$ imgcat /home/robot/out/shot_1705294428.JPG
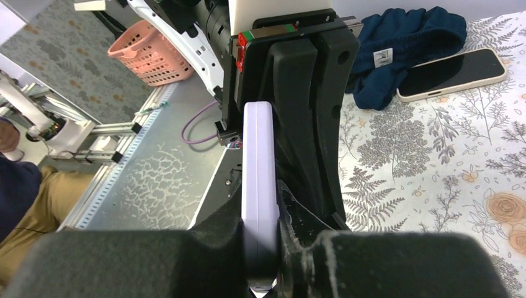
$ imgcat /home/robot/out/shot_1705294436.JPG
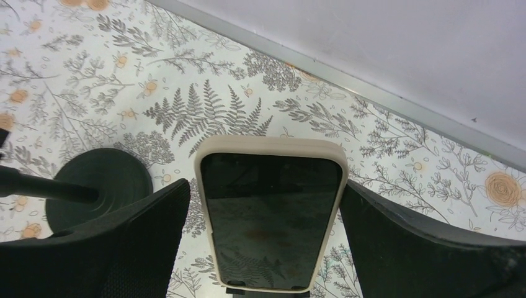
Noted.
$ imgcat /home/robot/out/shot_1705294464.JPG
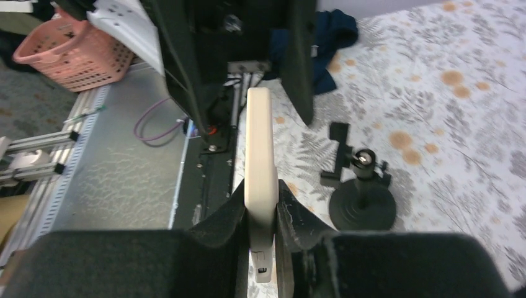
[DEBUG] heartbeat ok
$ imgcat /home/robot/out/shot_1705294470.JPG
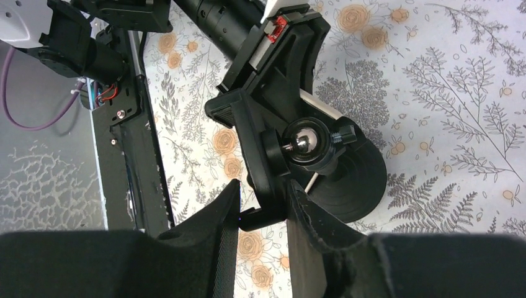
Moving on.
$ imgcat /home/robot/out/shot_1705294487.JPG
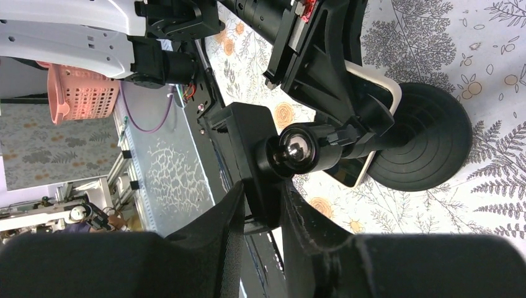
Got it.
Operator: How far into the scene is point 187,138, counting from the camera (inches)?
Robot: 23.7 in.
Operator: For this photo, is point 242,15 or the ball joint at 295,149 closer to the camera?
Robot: The ball joint at 295,149.
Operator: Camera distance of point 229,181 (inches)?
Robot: 20.1 in.
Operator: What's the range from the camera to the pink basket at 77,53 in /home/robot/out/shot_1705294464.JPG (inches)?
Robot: 29.9 in.
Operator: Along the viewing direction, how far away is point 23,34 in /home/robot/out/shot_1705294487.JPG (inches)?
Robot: 12.5 in.
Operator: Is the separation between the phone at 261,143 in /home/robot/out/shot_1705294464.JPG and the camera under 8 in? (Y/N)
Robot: Y.
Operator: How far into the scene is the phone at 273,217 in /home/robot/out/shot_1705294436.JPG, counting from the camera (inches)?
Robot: 5.7 in.
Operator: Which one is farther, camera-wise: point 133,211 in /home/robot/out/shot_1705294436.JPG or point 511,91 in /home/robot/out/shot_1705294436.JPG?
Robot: Point 511,91 in /home/robot/out/shot_1705294436.JPG.
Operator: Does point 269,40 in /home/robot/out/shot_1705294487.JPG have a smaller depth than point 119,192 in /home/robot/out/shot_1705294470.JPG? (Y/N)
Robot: Y.
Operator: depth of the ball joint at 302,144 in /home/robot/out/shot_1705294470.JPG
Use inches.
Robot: 6.0 in.
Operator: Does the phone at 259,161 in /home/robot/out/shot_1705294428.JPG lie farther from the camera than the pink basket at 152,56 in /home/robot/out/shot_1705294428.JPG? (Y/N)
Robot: N.
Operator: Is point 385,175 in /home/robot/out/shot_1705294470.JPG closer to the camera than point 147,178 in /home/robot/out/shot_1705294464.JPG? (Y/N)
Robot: Y.
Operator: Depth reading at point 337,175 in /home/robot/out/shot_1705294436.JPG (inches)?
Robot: 4.9 in.
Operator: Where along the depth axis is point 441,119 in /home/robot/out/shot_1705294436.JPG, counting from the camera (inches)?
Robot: 13.1 in.
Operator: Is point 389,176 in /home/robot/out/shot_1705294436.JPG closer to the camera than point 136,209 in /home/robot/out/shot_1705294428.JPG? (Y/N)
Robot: Y.
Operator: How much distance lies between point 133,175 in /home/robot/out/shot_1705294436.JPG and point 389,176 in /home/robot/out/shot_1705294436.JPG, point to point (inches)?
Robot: 11.3 in.
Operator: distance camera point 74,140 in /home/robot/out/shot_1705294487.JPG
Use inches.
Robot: 78.9 in.
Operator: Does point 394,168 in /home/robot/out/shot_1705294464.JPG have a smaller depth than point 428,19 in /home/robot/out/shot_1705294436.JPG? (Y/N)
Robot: N.
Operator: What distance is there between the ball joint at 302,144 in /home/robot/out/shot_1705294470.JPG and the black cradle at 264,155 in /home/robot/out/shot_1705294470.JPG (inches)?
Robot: 1.1 in.
